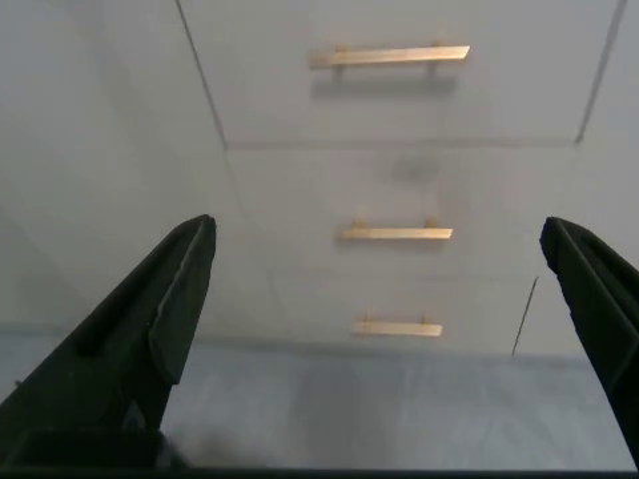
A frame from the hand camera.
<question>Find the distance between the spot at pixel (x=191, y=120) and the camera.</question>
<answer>49.0 centimeters</answer>
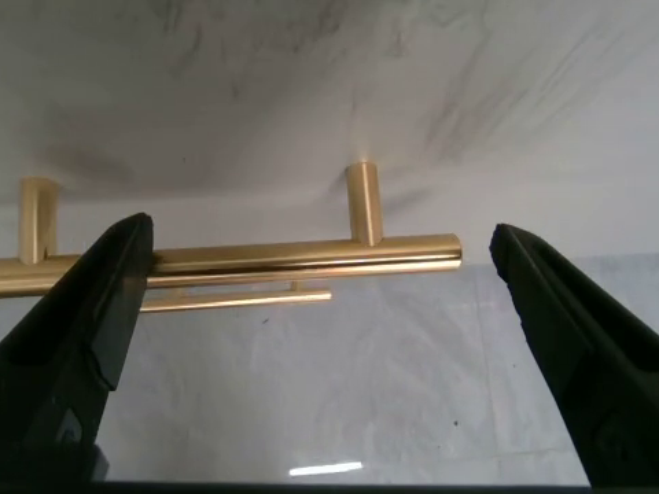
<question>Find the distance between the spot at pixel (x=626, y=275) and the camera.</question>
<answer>61.2 centimeters</answer>
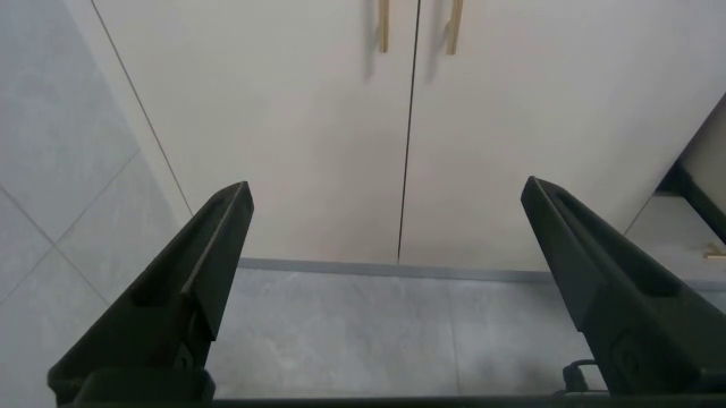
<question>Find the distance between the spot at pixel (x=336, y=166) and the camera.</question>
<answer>58.9 centimeters</answer>
